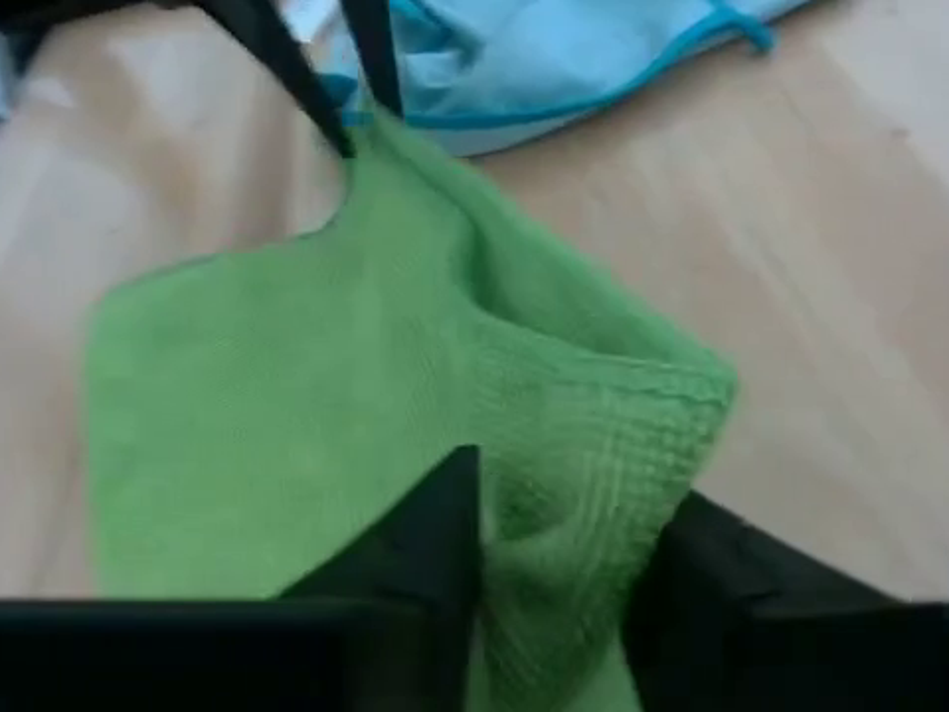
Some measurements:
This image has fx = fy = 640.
Question: To grab the green cloth @ (303,362), do I steer left or right? Reply in plain English.
Answer: From what I can see, left.

Question: how about the light blue towel @ (515,66), up or down from the gripper's centerline in the gripper cam? Reply in plain English.
Answer: Needs to go up.

Question: Along the gripper's forward direction, how far do the fingertips have left to the light blue towel @ (515,66)? Reply in plain English.
Answer: Roughly 0.19 metres ahead of the tips.

